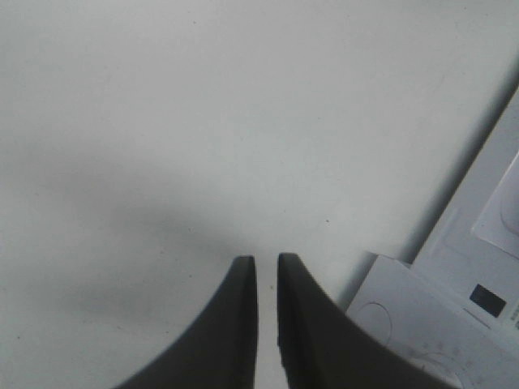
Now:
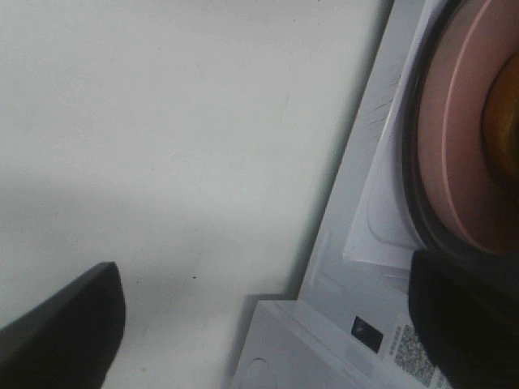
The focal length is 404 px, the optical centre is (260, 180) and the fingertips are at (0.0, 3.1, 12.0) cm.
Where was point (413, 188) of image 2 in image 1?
out of view
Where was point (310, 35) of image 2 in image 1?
[476, 25]
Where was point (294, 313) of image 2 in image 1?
[414, 272]
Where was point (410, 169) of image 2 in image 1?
out of view
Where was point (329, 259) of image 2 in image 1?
[455, 232]
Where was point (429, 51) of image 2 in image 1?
out of view
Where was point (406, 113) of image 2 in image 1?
out of view
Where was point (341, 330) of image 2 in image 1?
[459, 294]
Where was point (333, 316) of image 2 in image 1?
[451, 282]
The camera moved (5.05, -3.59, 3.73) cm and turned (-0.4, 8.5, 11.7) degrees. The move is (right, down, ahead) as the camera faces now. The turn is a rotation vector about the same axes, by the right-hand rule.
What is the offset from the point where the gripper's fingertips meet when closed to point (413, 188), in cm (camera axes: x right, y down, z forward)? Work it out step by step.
Same point in image 1: out of view, so can't triangulate
Estimated depth ≈ 27.3 cm
Right of the camera = (x - centre x) × depth / focal length = (413 - 260) × 27.3 / 404 = 10.3 cm
Down from the camera = (y - centre y) × depth / focal length = (188 - 180) × 27.3 / 404 = 0.5 cm
Offset = (right, down, depth) - fingertips = (10.3, 0.5, 27.3) - (0.0, 3.1, 12.0) = (10.3, -2.6, 15.3) cm
If I closed now, would that point be between the fingertips? no
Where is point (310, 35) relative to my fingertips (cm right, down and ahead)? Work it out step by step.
Same point in image 1: (476, 25)
Lens distortion: small
Corrected for the turn = (476, 25) rotated by (0.4, -8.5, -11.7) degrees = (372, -2)
Disparity in x = 372 - 310 = 62 px
Pixels from centre = 372 - 260 = 112 px
Depth = (focal length × move right - pixels from centre × move ahead) / disparity = (404 × 5.05 - 112 × 3.73) / 62 = (2040.2 - 417.76) / 62 = 1622.44 / 62 = 26.2 cm
Right of the camera = (x - centre x) × depth / focal length = (310 - 260) × 26.2 / 404 = 3.2 cm
Down from the camera = (y - centre y) × depth / focal length = (35 - 180) × 26.2 / 404 = -9.4 cm
Offset = (right, down, depth) - fingertips = (3.2, -9.4, 26.2) - (0.0, 3.1, 12.0) = (3.2, -12.5, 14.2) cm
If I closed now, would that point be between the fingertips? no
